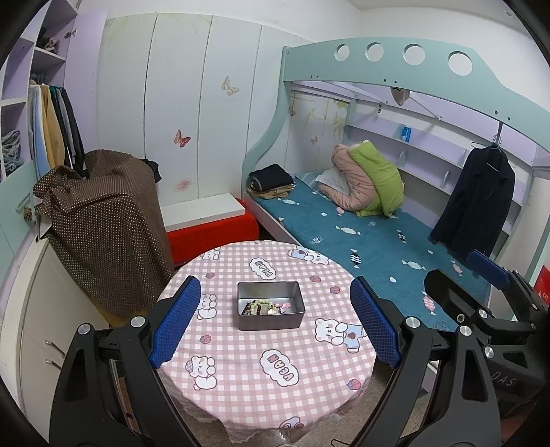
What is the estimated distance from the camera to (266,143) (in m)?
1.653

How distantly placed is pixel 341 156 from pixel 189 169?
118.8cm

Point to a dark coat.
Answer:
[478,199]

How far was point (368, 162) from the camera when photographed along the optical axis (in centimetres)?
148.0

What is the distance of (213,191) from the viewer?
5.398 feet

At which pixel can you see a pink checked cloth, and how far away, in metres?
(240,371), 0.340 metres

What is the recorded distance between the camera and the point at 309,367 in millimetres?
359

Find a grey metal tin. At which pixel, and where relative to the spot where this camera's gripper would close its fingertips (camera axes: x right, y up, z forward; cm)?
(271,306), offset (-0.9, -17.1, 35.5)

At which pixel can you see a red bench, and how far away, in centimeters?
(212, 229), 139.2 centimeters

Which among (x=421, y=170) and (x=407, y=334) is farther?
(x=421, y=170)

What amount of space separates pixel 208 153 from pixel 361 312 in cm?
157.7

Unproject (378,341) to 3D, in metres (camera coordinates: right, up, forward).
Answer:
(0.044, -0.051, 0.071)

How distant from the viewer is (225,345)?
1.273 feet

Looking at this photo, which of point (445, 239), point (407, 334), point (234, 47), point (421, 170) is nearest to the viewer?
point (407, 334)

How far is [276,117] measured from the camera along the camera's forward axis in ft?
5.176

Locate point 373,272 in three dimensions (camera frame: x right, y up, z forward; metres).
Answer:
(0.526, -0.272, 1.020)

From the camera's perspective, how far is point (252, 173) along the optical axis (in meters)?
1.632

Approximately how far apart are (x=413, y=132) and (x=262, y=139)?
4.363 ft

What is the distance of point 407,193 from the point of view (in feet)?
5.447

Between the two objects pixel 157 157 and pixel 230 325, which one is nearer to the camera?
pixel 230 325

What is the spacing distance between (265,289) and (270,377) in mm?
211

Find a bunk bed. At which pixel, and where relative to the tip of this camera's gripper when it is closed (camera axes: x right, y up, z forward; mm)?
(378,238), offset (695, -77, 1174)
